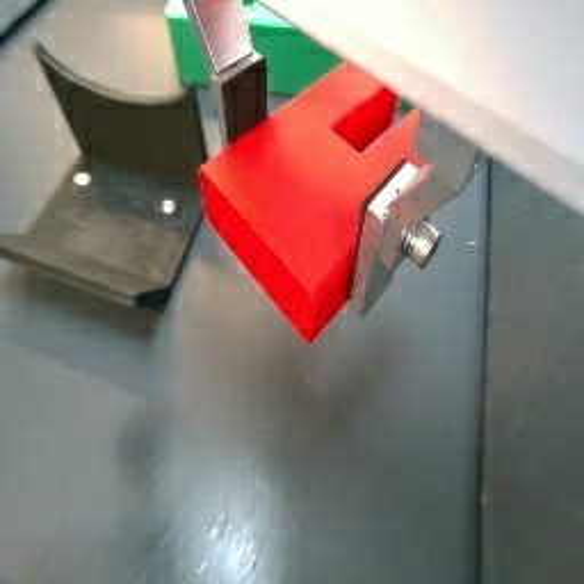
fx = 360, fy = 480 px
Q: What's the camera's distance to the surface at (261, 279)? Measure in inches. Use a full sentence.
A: The surface at (261, 279) appears at a camera distance of 5.6 inches.
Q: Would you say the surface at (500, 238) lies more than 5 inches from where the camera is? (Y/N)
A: Y
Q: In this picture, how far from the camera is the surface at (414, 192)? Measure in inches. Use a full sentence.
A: The range from the camera to the surface at (414, 192) is 3.9 inches.
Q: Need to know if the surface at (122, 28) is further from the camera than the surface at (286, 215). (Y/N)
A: Y
